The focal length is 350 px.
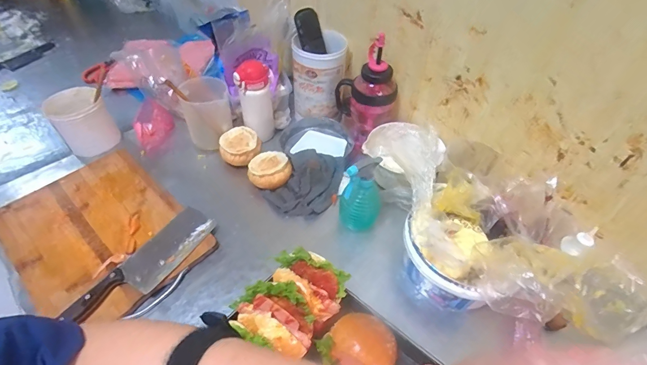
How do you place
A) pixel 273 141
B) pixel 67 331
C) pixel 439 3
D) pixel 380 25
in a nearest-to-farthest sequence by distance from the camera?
pixel 67 331
pixel 439 3
pixel 380 25
pixel 273 141

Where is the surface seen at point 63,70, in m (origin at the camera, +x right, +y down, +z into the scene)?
(-0.795, -0.341, 1.058)

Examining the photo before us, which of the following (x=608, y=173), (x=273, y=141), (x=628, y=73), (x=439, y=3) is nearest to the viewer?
(x=628, y=73)

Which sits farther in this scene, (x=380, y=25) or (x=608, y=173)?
(x=380, y=25)

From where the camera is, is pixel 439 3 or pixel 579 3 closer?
pixel 579 3

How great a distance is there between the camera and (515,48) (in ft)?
1.84

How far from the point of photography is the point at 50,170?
0.79 meters

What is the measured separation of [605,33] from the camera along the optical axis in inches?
18.73

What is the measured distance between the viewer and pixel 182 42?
44.20 inches

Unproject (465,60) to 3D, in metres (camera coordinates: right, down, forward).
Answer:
(0.261, -0.224, 0.636)

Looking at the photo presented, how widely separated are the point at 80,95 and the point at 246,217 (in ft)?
1.62

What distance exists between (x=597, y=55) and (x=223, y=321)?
1.944 ft

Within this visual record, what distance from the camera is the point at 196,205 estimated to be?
74.4 centimetres

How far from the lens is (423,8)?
64.2cm

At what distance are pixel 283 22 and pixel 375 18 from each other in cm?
28.0

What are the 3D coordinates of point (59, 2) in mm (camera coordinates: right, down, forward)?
(-992, -676, 1304)

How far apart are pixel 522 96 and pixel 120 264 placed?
75.4 cm

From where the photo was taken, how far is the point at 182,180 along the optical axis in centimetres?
77.7

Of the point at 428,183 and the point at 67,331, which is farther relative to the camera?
the point at 428,183

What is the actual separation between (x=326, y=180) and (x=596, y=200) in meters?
0.48

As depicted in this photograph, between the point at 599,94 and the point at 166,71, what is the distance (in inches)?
34.21

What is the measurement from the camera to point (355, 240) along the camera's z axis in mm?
692

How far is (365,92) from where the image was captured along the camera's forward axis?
75.6 cm
